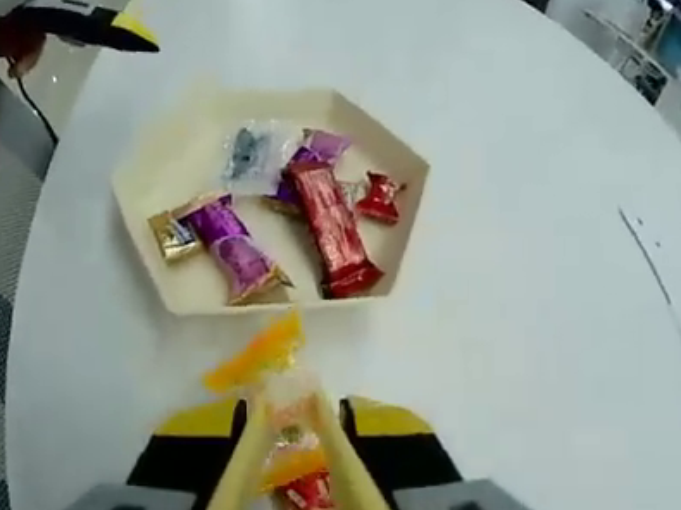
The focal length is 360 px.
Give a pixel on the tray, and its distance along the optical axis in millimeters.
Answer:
(192,161), 258 millimeters

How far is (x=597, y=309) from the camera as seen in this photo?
24.7 cm

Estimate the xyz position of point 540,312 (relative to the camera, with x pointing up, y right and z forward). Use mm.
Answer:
(-43, 149, 237)

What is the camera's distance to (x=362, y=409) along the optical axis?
9.8 cm

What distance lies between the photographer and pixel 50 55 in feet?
6.32

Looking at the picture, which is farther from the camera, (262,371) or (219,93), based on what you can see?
(219,93)

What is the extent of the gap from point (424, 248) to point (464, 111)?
20.9 cm

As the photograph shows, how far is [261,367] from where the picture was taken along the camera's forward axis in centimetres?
14.3

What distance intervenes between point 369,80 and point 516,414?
353 millimetres

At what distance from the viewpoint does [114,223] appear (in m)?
0.23

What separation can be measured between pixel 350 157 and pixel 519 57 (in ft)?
1.58

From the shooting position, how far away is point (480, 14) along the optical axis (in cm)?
64.6

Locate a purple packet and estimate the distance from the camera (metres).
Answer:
(223, 247), 0.201 metres

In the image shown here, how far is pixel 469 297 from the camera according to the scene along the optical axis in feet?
0.77

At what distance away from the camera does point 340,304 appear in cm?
18.5

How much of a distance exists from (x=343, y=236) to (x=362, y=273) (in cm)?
2.4

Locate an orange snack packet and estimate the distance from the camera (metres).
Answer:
(259, 355), 0.146 metres

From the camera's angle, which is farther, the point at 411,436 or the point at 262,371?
the point at 262,371

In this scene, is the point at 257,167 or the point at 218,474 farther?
the point at 257,167

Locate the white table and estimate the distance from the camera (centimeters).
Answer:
(559, 290), 25.2 centimeters

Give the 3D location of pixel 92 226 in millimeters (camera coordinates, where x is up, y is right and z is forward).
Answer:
(20, -180, 221)

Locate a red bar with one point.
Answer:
[333, 230]
